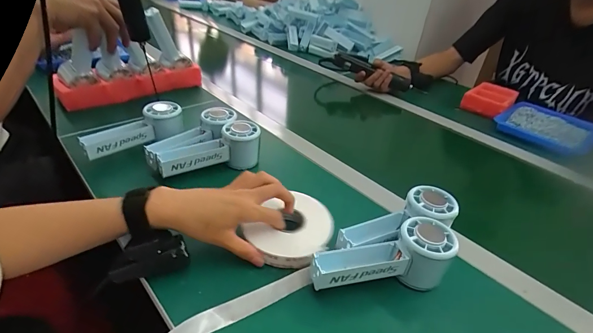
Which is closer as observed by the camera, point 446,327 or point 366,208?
point 446,327

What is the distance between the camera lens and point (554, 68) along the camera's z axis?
0.892 metres

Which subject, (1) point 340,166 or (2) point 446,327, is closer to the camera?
(2) point 446,327

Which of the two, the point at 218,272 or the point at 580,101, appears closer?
the point at 218,272

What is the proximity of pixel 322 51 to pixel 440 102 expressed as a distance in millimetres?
406

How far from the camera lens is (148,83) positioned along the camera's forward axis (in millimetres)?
662

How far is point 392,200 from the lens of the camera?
501mm

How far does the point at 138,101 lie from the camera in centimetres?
65.5

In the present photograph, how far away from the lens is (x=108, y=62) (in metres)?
0.628

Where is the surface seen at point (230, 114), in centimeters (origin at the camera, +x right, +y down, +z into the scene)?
(-10.7, -8.5, 53.1)

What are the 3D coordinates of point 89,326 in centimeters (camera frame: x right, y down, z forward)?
(-54.6, 42.2, 86.0)

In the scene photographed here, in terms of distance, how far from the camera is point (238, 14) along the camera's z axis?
1.312m

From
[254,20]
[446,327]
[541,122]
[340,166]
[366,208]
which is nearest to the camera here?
[446,327]

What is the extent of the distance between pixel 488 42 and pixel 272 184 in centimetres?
92.9

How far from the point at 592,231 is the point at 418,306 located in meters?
1.051

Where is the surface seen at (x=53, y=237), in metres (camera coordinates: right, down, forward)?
(-0.249, 0.073, 0.334)

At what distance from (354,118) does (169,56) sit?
1.667ft

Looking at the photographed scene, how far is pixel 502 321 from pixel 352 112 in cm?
66.9

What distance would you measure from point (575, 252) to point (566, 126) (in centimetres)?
60.2

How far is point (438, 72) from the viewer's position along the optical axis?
3.392ft

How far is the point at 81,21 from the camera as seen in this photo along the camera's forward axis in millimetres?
541

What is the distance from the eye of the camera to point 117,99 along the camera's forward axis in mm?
642

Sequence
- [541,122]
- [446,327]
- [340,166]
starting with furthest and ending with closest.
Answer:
[541,122] → [340,166] → [446,327]
